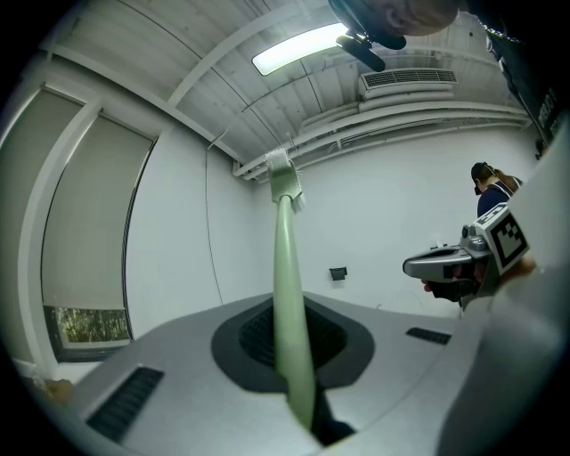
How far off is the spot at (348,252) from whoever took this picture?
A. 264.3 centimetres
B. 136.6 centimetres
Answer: B
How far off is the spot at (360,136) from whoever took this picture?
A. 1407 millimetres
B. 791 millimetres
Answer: A
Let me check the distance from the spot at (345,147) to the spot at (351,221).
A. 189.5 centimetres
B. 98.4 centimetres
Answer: B
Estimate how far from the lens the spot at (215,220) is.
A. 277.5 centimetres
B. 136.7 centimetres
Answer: B
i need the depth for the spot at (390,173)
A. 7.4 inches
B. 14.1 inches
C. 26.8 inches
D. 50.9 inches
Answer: D
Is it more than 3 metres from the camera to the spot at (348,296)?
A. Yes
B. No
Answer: B
